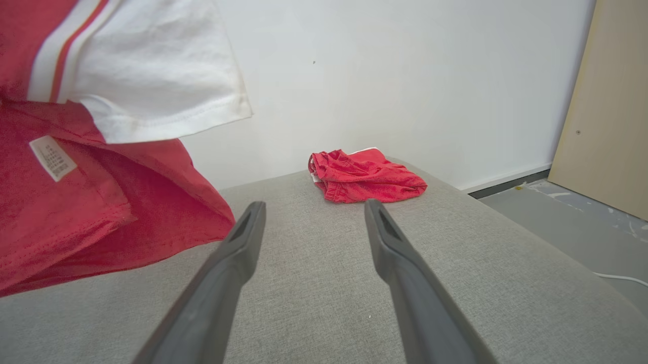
direct distance the spot at pixel x=326, y=191–the crumpled red cloth at x=366, y=177: 2.4 inches
direct distance the spot at pixel x=466, y=92–the spot at pixel x=344, y=211: 25.5 inches
direct distance the spot at pixel x=205, y=161–the spot at pixel x=252, y=255: 23.3 inches
direct distance the spot at pixel x=365, y=307–the spot at pixel x=572, y=151: 49.8 inches
distance from camera to the crumpled red cloth at x=366, y=177: 13.9 inches
measured depth of the spot at pixel x=205, y=161: 23.7 inches
the spot at pixel x=572, y=151 depth (from camera): 38.3 inches
